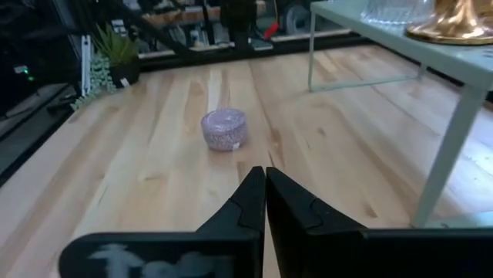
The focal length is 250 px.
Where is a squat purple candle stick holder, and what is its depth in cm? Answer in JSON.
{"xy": [224, 128], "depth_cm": 32.9}
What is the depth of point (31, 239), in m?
0.26
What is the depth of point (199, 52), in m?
0.68
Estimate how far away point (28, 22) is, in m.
0.65
